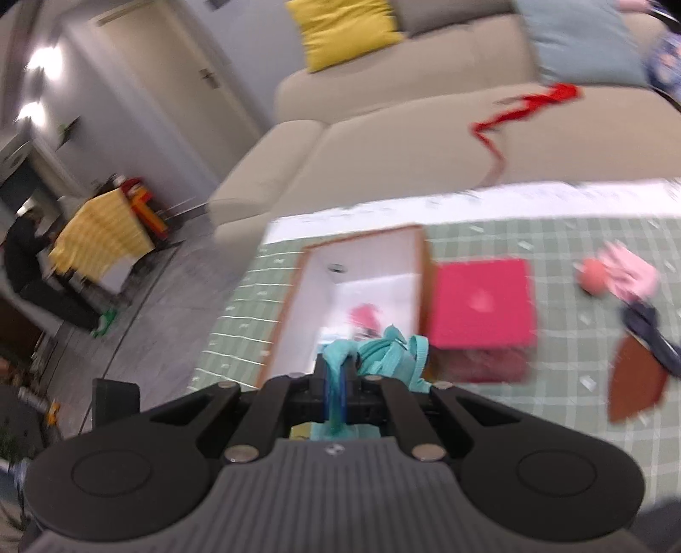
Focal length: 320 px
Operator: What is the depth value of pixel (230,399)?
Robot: 7.7 cm
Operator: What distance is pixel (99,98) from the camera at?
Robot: 175.2 cm
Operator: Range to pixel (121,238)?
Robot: 217.0 cm
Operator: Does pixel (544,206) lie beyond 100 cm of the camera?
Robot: no
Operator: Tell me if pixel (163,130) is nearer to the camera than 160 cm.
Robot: no
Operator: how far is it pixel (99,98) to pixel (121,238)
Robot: 127.8 cm
